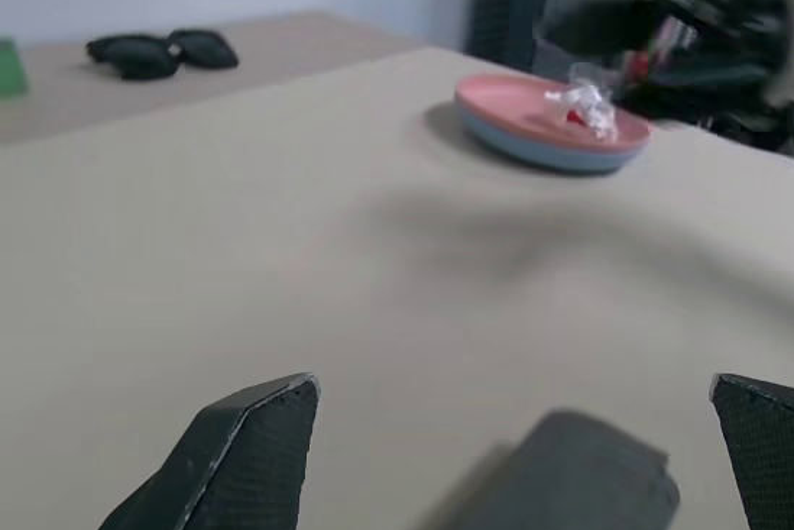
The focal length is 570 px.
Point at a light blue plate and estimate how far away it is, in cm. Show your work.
Location: (547, 155)
Opposite edges: (465, 127), (625, 164)
Apparent size = √((625 - 465)² + (164 - 127)²) = 164 px
Actual size ≈ 14.2 cm
Depth = focal length · actual size / apparent size = 570 · 14.2 / 164 = 49.4 cm
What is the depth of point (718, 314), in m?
0.362
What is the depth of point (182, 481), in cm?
6.4
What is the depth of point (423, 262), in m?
0.355
